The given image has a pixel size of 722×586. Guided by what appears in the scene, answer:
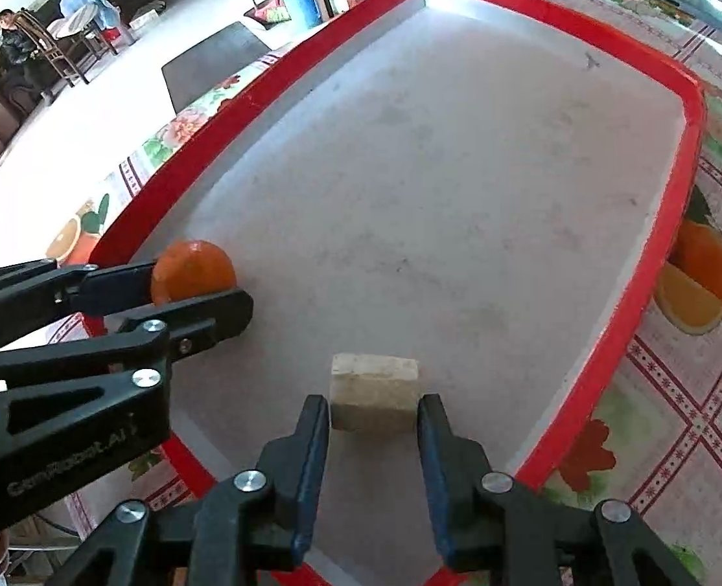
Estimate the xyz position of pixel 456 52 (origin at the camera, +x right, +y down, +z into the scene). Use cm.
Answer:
(5.6, -14.6, 20.5)

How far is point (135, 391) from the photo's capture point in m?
0.078

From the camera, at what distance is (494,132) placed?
174 millimetres

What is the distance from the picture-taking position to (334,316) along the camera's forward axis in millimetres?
154

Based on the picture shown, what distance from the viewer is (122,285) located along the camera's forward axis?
0.464ft

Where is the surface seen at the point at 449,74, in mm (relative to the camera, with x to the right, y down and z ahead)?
(49, -124, 197)

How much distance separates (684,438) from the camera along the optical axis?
0.107m

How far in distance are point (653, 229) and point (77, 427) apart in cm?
19.0

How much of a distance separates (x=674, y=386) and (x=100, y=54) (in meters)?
3.961

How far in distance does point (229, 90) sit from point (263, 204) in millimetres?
112

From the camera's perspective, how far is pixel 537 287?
0.141 metres

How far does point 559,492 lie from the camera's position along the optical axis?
4.48 inches

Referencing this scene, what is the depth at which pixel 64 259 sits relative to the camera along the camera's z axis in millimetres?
215

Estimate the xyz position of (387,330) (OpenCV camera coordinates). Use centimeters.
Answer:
(1.0, 1.4, 14.8)

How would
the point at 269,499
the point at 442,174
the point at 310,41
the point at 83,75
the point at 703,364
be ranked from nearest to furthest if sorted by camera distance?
the point at 269,499 < the point at 703,364 < the point at 442,174 < the point at 310,41 < the point at 83,75

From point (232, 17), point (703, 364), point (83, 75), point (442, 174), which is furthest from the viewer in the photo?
point (83, 75)

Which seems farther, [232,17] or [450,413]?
[232,17]

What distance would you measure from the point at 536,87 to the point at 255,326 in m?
0.189

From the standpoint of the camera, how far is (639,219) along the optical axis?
14.2cm

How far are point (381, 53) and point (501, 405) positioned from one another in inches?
8.32

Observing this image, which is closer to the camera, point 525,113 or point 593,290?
point 593,290

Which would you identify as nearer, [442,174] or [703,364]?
[703,364]
